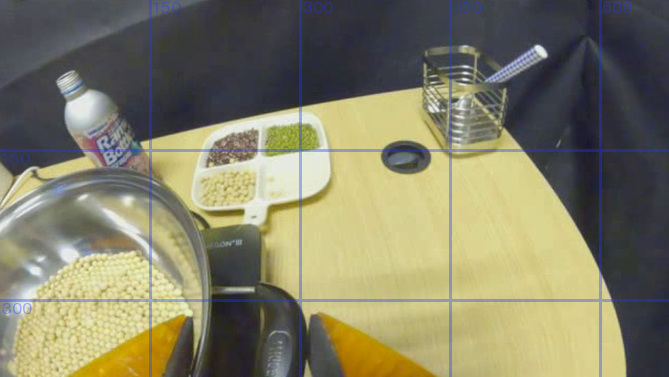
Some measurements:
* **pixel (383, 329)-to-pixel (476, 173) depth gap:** 0.11 m
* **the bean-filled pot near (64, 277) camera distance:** 0.21 m
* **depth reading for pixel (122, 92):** 0.49 m
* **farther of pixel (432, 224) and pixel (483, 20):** pixel (483, 20)
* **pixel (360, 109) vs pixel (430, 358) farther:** pixel (360, 109)
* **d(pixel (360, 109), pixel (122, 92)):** 0.40 m
